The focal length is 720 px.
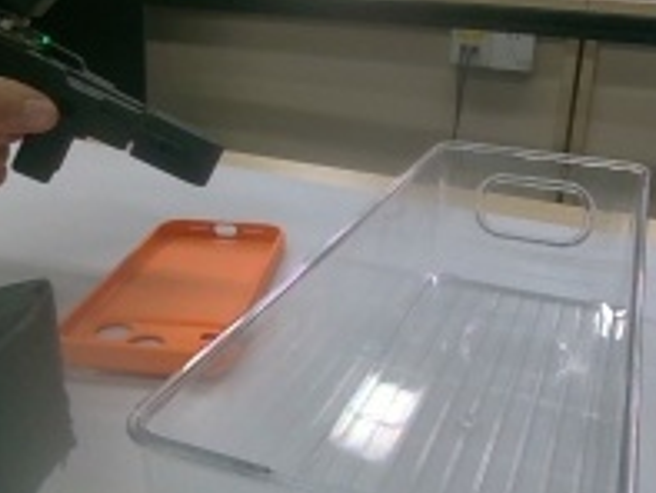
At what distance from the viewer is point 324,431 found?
26.2cm

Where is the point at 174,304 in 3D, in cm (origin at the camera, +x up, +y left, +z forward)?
(-2.9, 7.4, 35.5)

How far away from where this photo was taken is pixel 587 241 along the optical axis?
1.151ft

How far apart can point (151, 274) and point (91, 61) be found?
1.226 meters

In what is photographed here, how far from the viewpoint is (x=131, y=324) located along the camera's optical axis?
33.7 centimetres

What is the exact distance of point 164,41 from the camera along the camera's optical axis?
1.779 m

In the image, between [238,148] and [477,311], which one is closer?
[477,311]

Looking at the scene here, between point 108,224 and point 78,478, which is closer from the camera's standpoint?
point 78,478

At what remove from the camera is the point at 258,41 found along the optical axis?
168.3 centimetres

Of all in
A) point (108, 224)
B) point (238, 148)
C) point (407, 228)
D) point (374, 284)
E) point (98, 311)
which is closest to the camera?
point (374, 284)

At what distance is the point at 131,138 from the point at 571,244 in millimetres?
219

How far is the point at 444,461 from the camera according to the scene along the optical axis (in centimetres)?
25.1

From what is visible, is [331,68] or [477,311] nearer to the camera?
[477,311]

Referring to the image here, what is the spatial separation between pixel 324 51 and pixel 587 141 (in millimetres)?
607

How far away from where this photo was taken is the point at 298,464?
24.6 centimetres

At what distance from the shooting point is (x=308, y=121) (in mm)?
1706

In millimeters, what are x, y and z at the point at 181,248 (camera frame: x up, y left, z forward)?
(-1, 83, 417)

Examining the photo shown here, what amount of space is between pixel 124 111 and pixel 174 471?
22.8 centimetres

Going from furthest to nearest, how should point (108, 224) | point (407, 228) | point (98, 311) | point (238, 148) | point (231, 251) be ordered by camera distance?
point (238, 148) > point (108, 224) > point (231, 251) > point (98, 311) > point (407, 228)

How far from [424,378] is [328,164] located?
4.752ft

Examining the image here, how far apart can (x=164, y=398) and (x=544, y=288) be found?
0.262 m

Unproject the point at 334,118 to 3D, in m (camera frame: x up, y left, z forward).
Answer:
(0.297, -0.018, 1.678)

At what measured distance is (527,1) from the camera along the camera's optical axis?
1108mm
